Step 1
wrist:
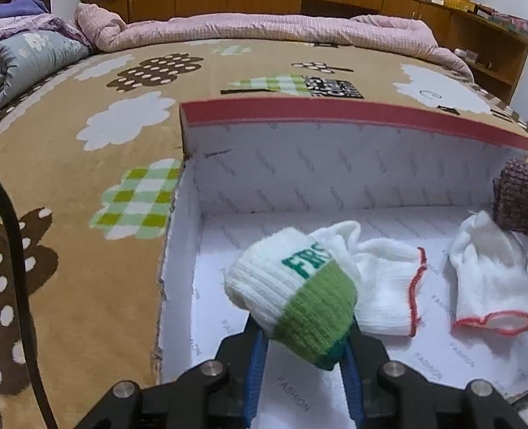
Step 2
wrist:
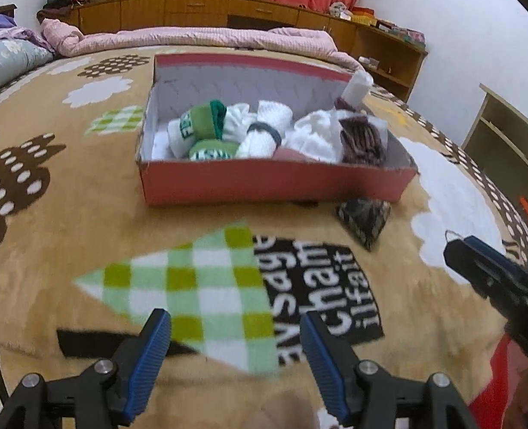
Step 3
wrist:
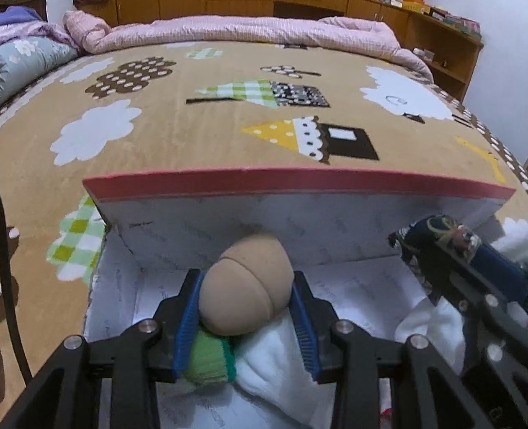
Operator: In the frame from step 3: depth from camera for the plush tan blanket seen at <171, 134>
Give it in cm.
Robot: about 30.8 centimeters
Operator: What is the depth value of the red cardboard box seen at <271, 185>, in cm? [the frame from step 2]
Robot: about 22.1 centimeters
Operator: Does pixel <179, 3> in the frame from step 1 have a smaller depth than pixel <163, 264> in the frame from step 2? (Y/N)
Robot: N
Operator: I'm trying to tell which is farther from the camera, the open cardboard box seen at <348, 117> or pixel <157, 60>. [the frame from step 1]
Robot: pixel <157, 60>
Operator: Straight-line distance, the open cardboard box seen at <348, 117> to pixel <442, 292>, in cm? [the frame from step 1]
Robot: about 13.0 centimeters
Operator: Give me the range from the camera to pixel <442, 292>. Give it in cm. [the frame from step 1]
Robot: about 16.4 centimeters
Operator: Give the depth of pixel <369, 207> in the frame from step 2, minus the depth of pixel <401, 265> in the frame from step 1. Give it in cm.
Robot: 7.4 centimeters
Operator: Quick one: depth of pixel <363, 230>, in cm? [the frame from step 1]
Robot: about 20.5 centimeters
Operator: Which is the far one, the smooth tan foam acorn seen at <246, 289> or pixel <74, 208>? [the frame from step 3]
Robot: pixel <74, 208>
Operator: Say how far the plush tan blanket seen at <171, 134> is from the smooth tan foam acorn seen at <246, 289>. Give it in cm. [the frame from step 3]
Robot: about 27.1 centimeters
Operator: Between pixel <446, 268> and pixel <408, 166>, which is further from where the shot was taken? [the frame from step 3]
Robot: pixel <408, 166>
